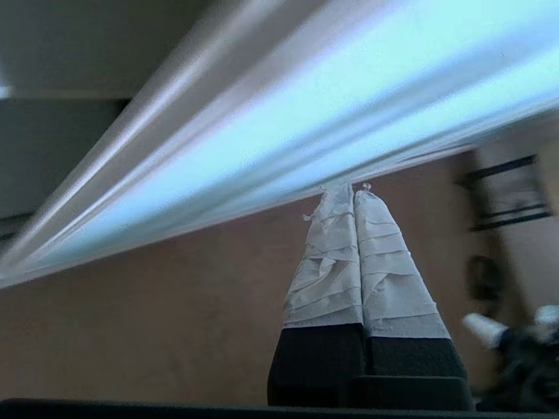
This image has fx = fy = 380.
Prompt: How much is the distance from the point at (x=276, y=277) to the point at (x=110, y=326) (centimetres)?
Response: around 45.7 cm

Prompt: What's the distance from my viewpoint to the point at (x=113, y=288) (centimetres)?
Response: around 82.3 cm

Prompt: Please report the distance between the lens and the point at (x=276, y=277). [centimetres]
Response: around 110.5 cm

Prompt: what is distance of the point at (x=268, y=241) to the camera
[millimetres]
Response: around 1118 mm

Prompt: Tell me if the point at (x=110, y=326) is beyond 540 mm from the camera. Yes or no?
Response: yes

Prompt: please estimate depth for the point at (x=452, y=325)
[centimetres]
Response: around 170.1 cm

